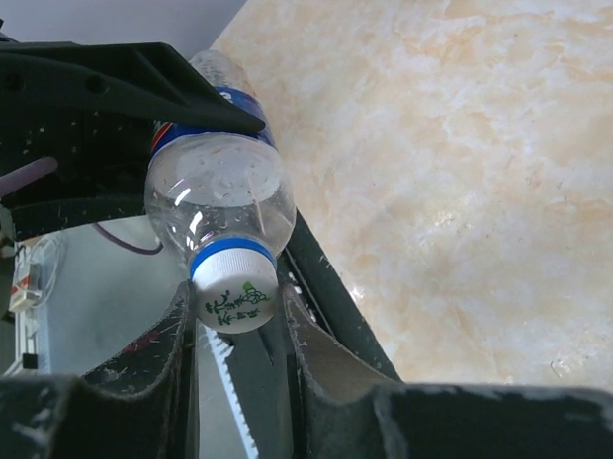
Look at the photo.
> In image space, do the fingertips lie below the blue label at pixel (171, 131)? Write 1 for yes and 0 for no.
1.
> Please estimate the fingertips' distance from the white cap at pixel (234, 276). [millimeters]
Distance is 14 mm.
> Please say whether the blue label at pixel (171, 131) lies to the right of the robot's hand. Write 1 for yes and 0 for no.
0
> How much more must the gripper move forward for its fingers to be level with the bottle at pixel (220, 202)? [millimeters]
Approx. 40 mm.
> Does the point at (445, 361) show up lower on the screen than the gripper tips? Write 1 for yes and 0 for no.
1.
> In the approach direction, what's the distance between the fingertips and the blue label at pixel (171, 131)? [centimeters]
That'd be 9.4 cm.
